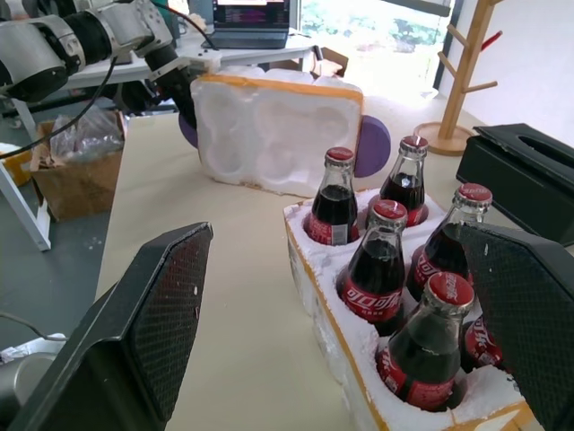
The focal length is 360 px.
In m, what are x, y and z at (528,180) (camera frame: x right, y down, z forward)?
(0.355, -0.050, 0.506)

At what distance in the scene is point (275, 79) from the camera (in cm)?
49.1

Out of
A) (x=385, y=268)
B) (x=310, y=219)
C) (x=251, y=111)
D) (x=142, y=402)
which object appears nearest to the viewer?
(x=142, y=402)

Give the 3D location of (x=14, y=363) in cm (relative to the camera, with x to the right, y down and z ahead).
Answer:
(-31.2, 17.2, 40.2)

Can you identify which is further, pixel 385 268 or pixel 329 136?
pixel 329 136

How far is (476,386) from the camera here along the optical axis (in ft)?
0.791

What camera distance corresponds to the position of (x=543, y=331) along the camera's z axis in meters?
0.067

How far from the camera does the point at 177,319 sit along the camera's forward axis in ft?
0.241

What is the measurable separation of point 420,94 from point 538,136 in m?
0.468

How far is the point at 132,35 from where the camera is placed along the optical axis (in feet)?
1.399

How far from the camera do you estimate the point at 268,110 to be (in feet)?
1.616

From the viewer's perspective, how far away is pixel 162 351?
67 millimetres

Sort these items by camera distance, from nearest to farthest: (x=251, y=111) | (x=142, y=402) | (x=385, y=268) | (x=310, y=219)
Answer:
1. (x=142, y=402)
2. (x=385, y=268)
3. (x=310, y=219)
4. (x=251, y=111)

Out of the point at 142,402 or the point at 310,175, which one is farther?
the point at 310,175

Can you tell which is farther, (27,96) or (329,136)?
(329,136)

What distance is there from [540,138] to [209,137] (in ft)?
1.734

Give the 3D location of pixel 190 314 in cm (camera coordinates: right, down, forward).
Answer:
(-2.1, 2.3, 8.1)

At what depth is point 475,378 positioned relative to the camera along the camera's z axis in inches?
9.72

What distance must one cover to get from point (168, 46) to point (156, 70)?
38mm

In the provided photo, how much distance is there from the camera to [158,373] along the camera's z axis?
6.5cm

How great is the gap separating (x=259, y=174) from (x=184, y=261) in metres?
0.479

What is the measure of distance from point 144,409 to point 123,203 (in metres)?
0.557

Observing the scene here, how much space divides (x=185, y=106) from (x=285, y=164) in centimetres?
17.9
